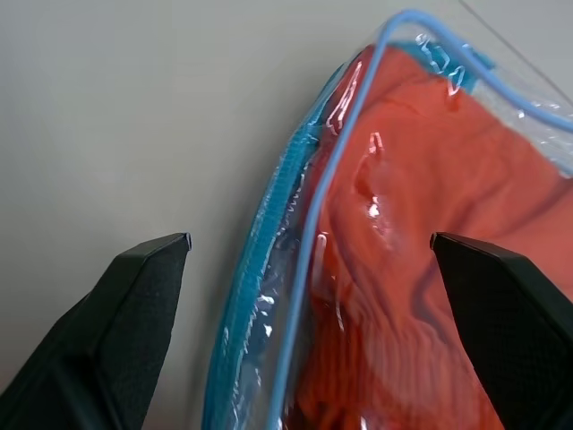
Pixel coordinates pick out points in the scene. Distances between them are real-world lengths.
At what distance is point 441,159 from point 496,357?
9.6cm

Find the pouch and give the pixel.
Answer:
(268, 295)

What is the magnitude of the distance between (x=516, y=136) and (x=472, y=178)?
4.4 cm

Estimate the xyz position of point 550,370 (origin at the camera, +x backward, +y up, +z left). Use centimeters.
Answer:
(-5.9, -2.6, -4.5)

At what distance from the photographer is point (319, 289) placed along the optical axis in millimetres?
108

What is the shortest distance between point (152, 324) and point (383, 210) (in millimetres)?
86

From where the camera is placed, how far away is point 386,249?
0.121 meters

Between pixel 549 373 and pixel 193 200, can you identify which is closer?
pixel 549 373

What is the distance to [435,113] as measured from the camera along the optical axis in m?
0.153

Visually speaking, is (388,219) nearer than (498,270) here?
No

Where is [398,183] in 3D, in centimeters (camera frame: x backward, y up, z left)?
(-13.6, 1.2, -4.5)

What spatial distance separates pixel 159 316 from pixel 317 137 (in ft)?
0.239

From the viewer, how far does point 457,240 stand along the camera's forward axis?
0.299ft

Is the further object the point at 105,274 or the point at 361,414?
the point at 361,414

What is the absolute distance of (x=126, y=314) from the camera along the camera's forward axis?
6.4cm

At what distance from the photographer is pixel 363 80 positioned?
12.8 centimetres

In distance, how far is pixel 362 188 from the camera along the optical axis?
4.93 inches

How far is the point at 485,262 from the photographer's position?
77 millimetres
